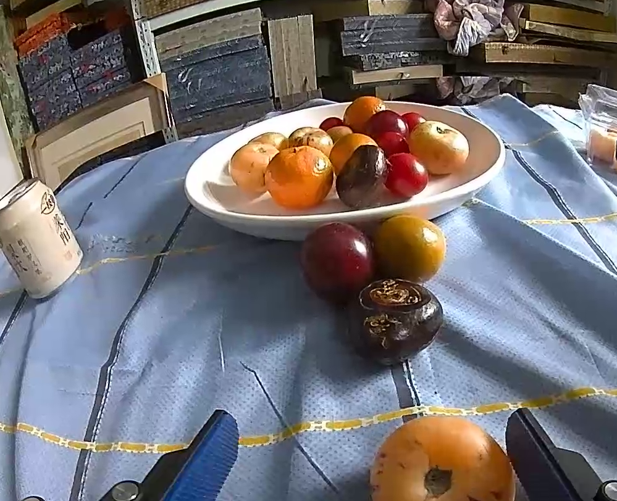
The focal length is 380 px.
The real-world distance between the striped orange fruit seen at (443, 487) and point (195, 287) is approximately 7.4in.
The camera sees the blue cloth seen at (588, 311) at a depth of 6.1in.
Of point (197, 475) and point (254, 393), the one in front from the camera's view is point (197, 475).
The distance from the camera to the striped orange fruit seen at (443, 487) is 3.4in.
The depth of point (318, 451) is 5.2in.
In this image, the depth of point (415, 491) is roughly 3.5in.
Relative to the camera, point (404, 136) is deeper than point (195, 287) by 2.8in.
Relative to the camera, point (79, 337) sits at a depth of 8.6in.
